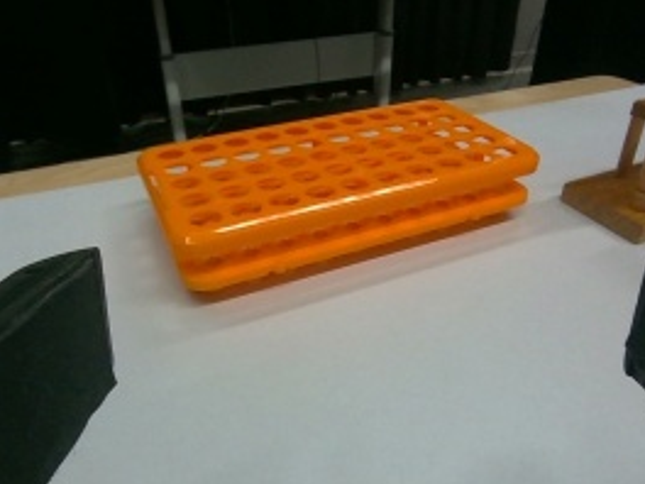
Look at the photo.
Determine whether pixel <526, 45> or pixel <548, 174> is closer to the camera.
pixel <548, 174>
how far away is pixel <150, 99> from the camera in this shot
about 2145 millimeters
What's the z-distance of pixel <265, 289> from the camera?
about 310 millimeters
